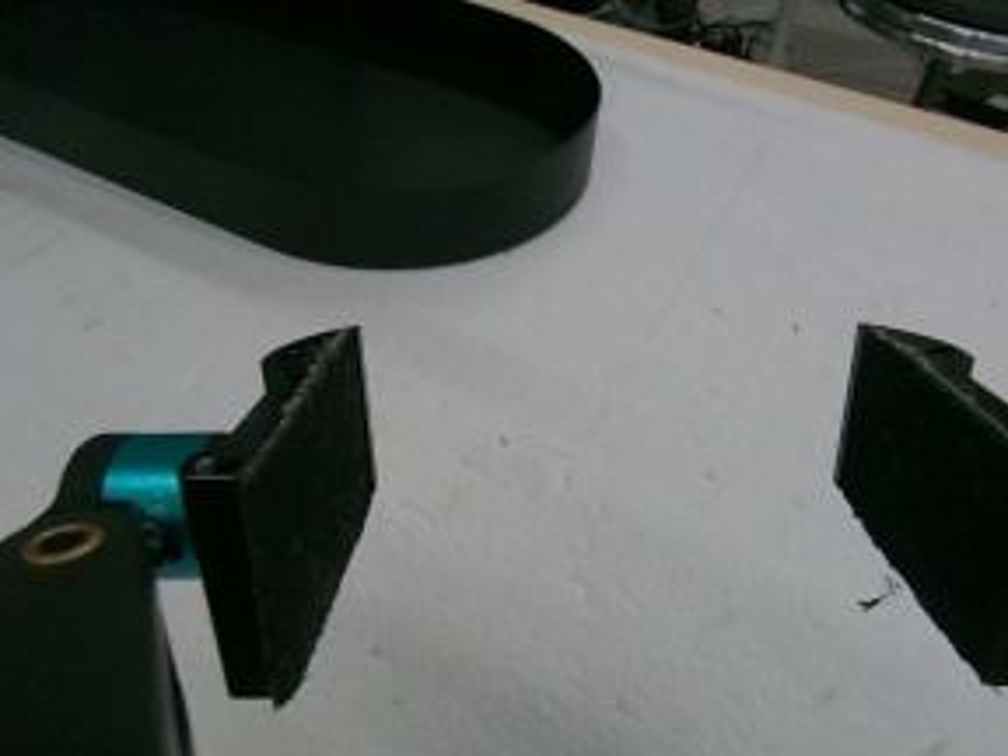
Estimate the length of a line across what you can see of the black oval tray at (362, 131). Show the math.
True span ≈ 21.9 cm
Edge pixels: (5, 133), (593, 133)
Span in the image = 593 − 5 = 588 px
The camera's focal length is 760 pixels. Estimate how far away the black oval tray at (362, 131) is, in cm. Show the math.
Distance from the camera = focal length × true span ÷ span in the image = 760 × 21.9 ÷ 588 = 28.3 cm
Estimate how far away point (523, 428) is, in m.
0.209
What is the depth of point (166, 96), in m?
0.318
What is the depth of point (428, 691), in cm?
15.8
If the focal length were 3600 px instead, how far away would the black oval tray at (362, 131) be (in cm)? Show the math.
Distance from the camera = focal length × true span ÷ span in the image = 3600 × 21.9 ÷ 588 = 134.1 cm
